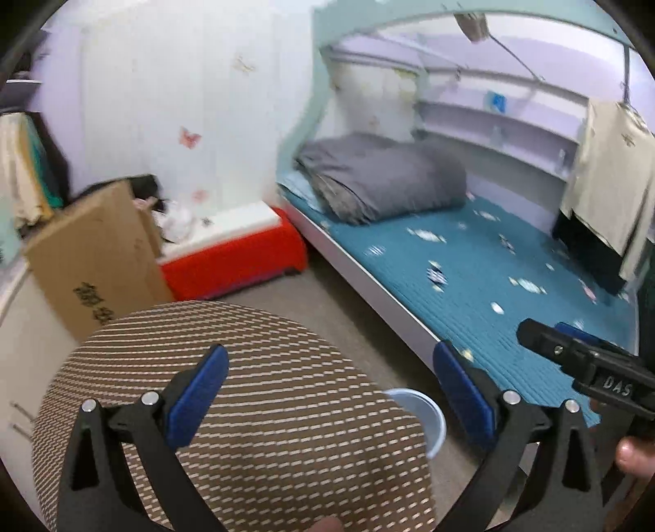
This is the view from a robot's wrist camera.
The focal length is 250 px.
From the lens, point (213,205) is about 135.5 centimeters away.
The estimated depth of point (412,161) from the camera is 113.0 centimeters.
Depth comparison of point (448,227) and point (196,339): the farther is point (448,227).
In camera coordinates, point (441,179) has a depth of 116.1 centimeters.
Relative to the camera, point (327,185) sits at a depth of 109.2 centimeters.
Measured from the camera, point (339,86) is 128.0 centimeters away.
